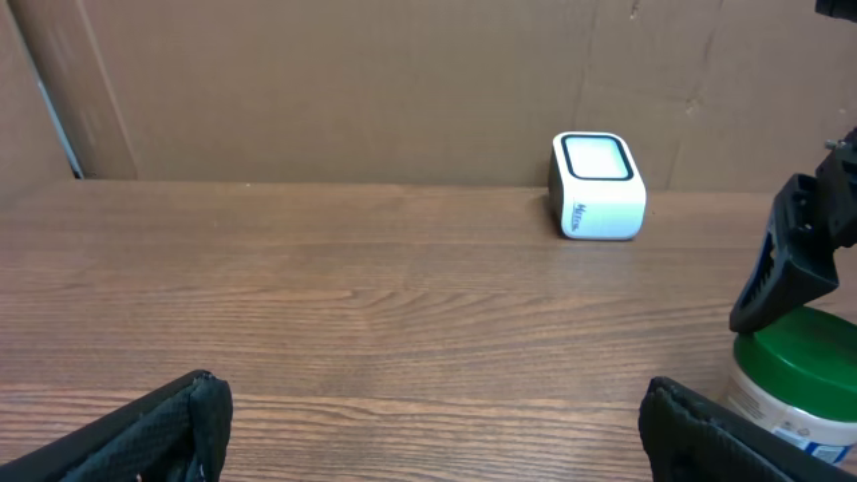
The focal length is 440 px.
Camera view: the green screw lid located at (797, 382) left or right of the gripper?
Should be right.
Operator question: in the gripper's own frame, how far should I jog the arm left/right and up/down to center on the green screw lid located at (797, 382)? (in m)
You'd move 0.179 meters right and 0.081 meters down.
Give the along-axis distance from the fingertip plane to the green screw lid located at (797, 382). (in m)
Estimated 0.088 meters.
